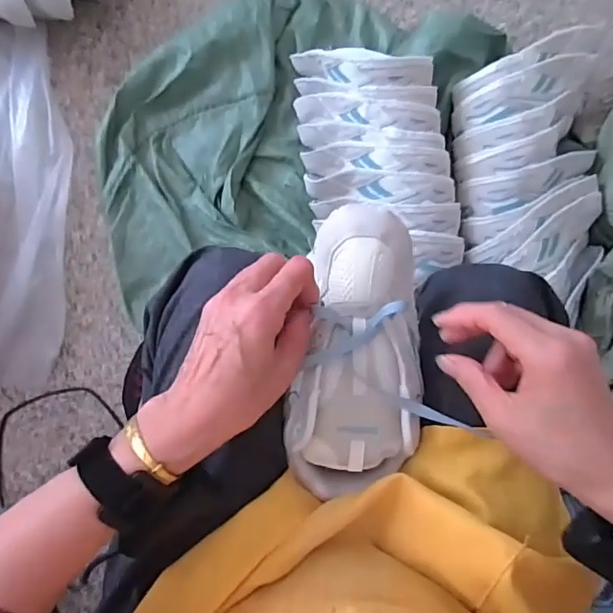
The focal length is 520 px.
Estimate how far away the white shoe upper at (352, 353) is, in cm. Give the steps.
Endpoints: (354, 205), (354, 491)
Physical size ≈ 22.3 cm
Apparent size = 491 − 205 = 286 px
Distance = focal length × physical size / apparent size = 520 × 22.3 / 286 = 40.5 cm
